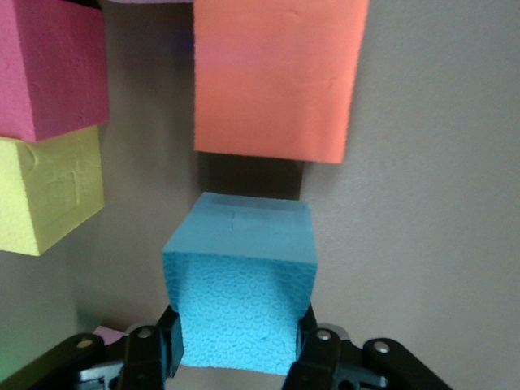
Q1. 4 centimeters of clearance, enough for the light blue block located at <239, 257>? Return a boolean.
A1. False

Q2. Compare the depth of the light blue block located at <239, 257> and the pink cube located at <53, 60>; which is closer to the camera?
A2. Closer: the light blue block

